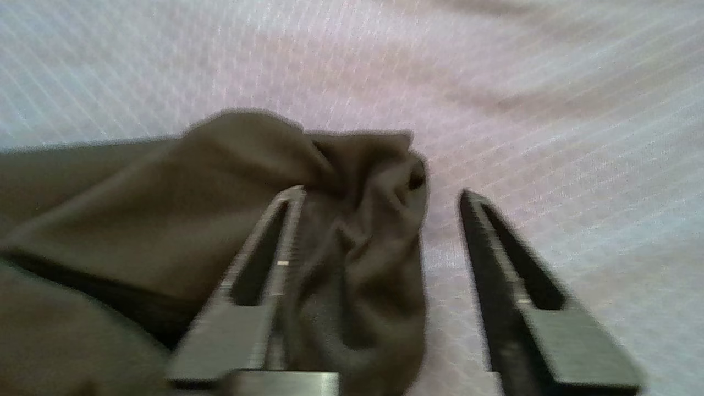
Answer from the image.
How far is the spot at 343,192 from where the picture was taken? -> It's 0.126 metres away.
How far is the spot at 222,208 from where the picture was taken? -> It's 0.116 metres away.
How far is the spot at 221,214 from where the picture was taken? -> It's 0.116 metres away.
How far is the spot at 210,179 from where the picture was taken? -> It's 0.115 metres away.
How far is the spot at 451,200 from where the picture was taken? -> It's 0.190 metres away.
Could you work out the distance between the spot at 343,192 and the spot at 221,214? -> About 0.042 metres apart.
